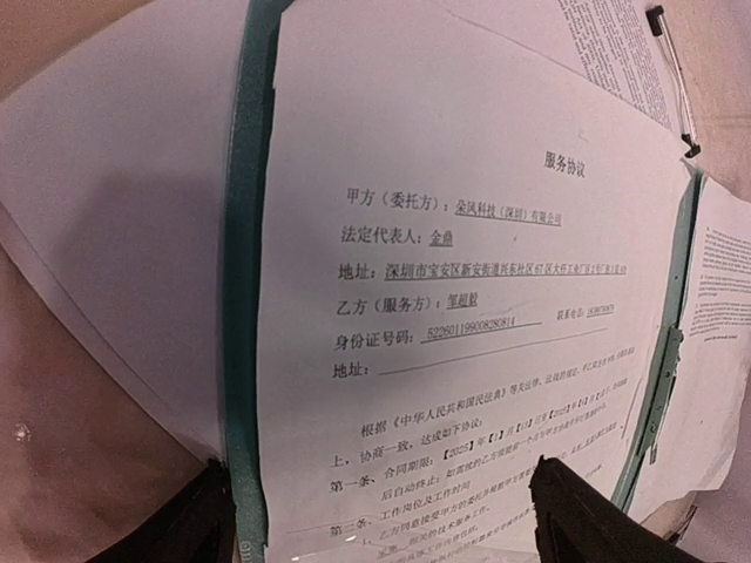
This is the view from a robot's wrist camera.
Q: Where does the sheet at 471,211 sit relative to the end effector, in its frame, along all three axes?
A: That's 1 in right, 2 in up and 2 in forward.
